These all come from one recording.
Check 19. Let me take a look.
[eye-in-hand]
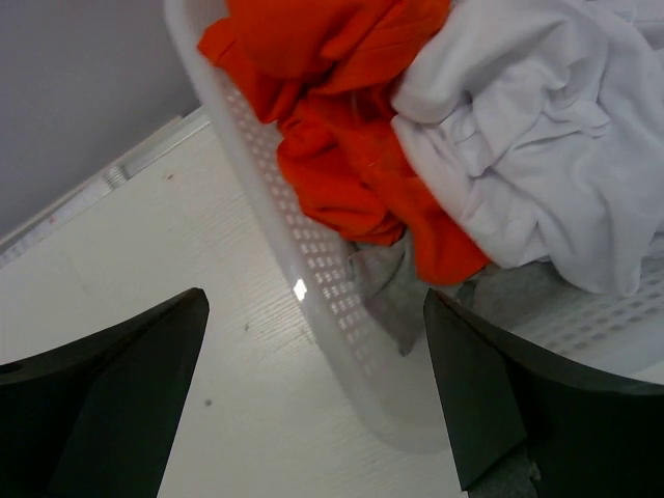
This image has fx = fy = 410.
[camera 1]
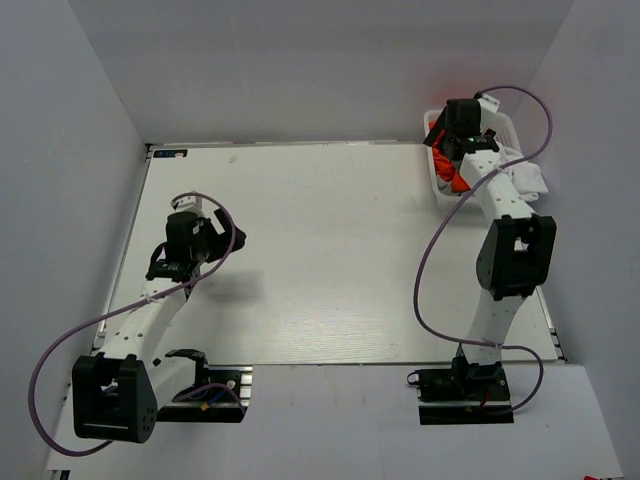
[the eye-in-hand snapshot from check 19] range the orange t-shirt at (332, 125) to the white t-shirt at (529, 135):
4.4 in
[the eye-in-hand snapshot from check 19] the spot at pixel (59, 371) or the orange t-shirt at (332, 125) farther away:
the orange t-shirt at (332, 125)
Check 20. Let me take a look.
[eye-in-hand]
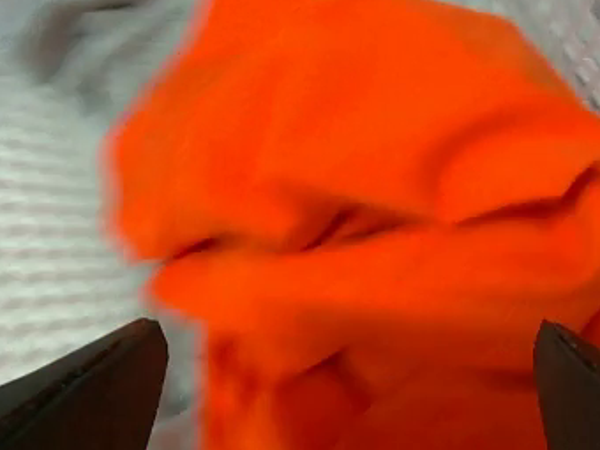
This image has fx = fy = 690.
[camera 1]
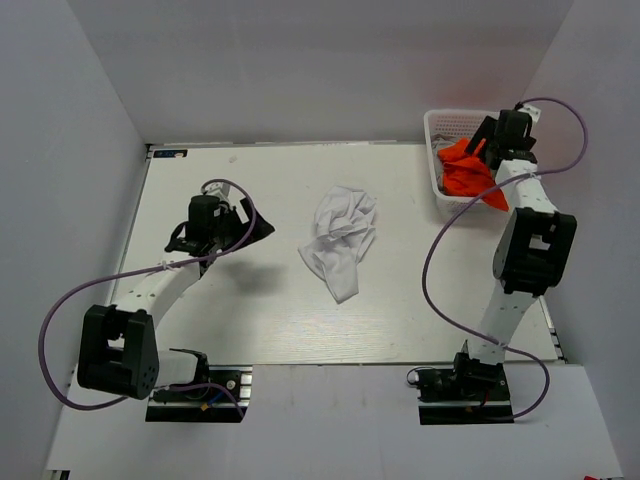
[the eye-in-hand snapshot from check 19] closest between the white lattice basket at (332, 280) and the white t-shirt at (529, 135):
the white t-shirt
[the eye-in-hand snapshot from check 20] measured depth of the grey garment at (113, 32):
12.9 in
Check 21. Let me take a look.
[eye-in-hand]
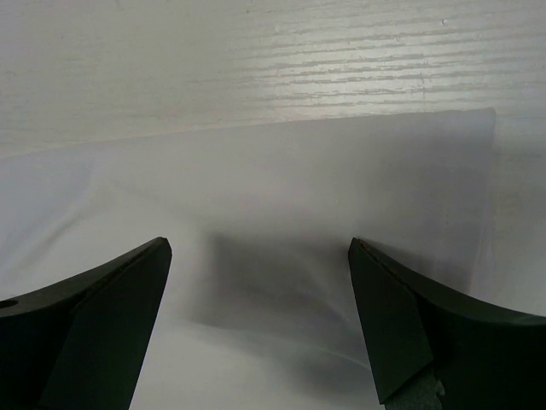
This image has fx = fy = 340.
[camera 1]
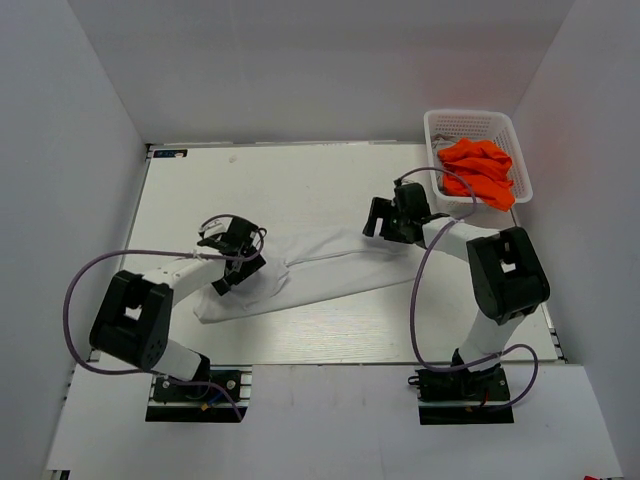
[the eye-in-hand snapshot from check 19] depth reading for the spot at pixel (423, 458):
12.4 in
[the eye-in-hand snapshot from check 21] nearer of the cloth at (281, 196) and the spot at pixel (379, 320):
the spot at pixel (379, 320)
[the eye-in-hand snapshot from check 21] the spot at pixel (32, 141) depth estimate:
8.3 in
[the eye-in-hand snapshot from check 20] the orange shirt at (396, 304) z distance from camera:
7.1 in
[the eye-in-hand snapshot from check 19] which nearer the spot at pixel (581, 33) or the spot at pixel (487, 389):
the spot at pixel (487, 389)
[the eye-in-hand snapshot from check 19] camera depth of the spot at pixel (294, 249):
9.4 in
